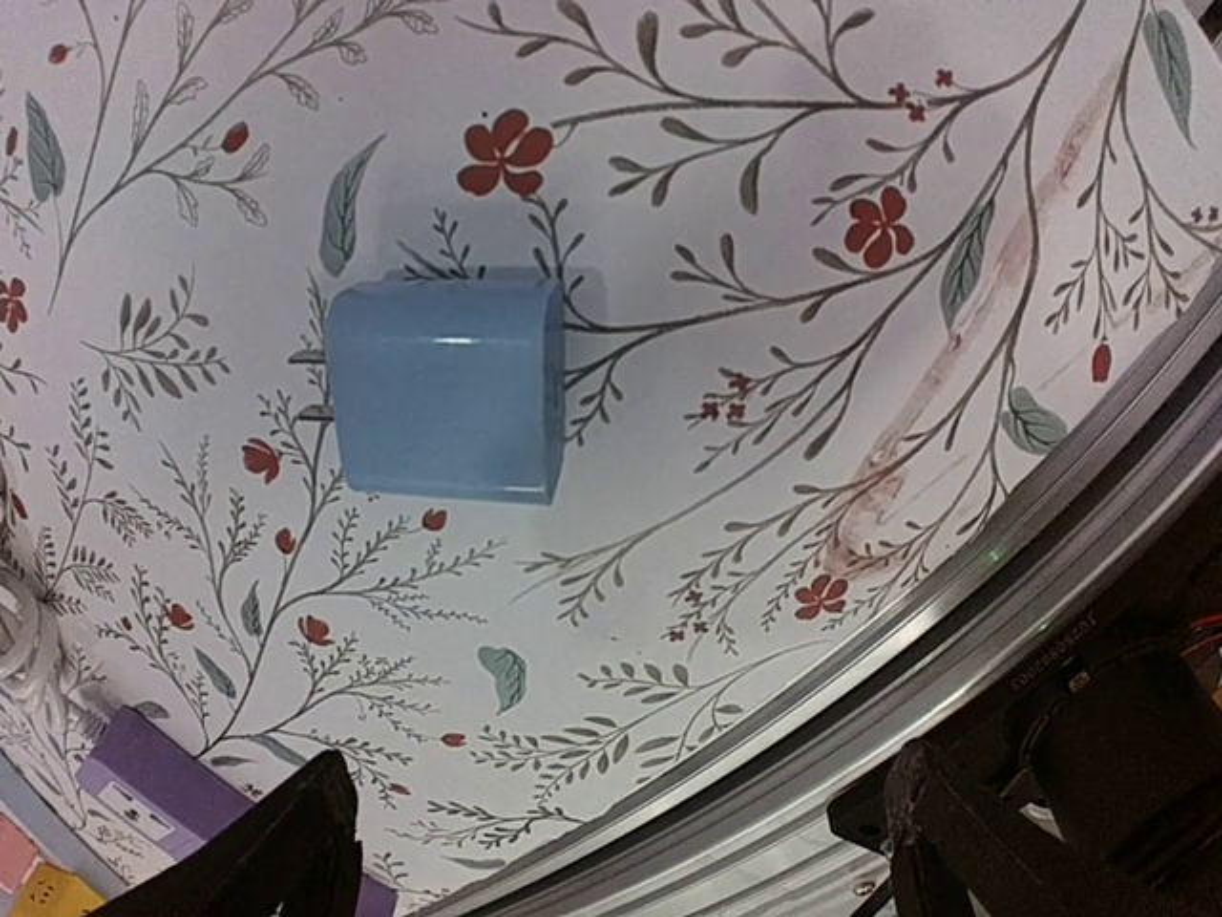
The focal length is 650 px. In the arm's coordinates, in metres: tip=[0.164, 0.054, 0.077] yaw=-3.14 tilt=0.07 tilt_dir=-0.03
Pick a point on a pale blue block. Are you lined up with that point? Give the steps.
Pale blue block: pixel (447, 367)
Where the gripper would land: (636, 549)
Gap right in the picture ≈ -0.031 m
Gap up in the picture ≈ 0.055 m
Picture right, in the arm's axes = (cos(yaw), sin(yaw)) = (cos(-3.14), sin(-3.14)) = (-1.000, -0.002)
Picture up, in the arm's axes = (-sin(yaw), cos(yaw)) = (0.002, -1.000)
Move = gap right × picture right + gap up × picture up = -0.031 × (-1.000, -0.002) + 0.055 × (0.002, -1.000) = (0.031, -0.055) m
Target = tip + move = (0.164, 0.054) + (0.031, -0.055) = (0.195, -0.001) m
Length of the move = √(0.031² + (-0.055)²) = 0.063 m
Lined up (within 0.02 m)? 0.063 ≥ 0.02, so no
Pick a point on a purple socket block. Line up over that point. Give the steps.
Purple socket block: pixel (138, 772)
Where the gripper would land: (636, 549)
Gap right in the picture ≈ -0.199 m
Gap up in the picture ≈ -0.106 m
Picture right, in the arm's axes = (cos(yaw), sin(yaw)) = (cos(-3.14), sin(-3.14)) = (-1.000, -0.002)
Picture up, in the arm's axes = (-sin(yaw), cos(yaw)) = (0.002, -1.000)
Move = gap right × picture right + gap up × picture up = -0.199 × (-1.000, -0.002) + (-0.106) × (0.002, -1.000) = (0.199, 0.106) m
Target = tip + move = (0.164, 0.054) + (0.199, 0.106) = (0.363, 0.160) m
Length of the move = √(0.199² + 0.106²) = 0.225 m
Lined up already (within 0.02 m)? 0.225 ≥ 0.02, so no
